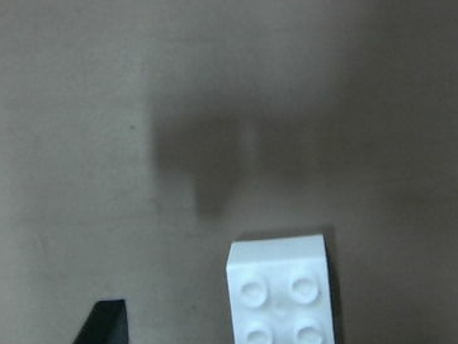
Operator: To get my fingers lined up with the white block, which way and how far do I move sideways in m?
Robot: 0.009 left
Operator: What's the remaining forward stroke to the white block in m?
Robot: 0.022
